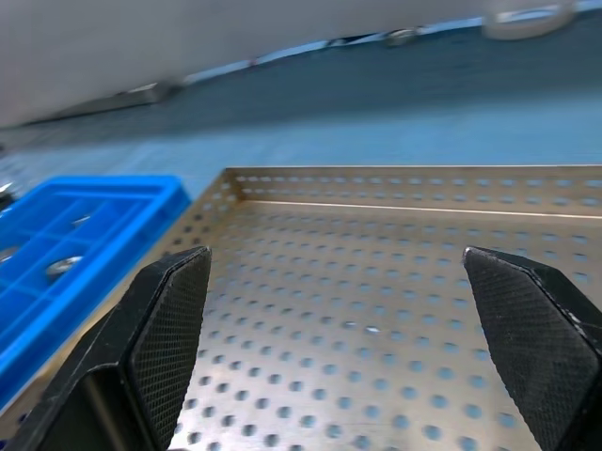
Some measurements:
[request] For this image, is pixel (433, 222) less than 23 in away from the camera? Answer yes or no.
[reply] yes
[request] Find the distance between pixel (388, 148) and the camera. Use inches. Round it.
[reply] 13 in
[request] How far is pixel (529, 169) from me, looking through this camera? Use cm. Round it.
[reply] 21 cm
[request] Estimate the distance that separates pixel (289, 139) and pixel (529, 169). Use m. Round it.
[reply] 0.25 m
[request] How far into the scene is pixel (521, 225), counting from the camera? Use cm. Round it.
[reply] 23 cm
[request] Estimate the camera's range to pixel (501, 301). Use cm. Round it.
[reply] 9 cm
